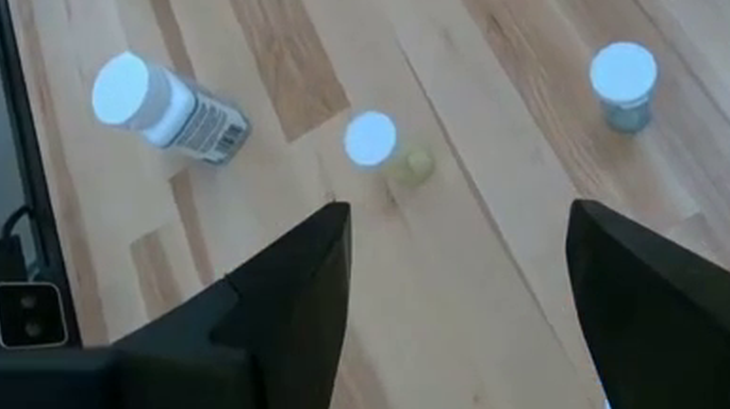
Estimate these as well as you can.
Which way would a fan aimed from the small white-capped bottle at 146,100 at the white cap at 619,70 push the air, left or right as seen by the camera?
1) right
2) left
1) right
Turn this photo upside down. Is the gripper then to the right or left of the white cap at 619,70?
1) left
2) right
2) right
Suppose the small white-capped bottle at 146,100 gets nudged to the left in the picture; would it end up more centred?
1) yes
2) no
2) no
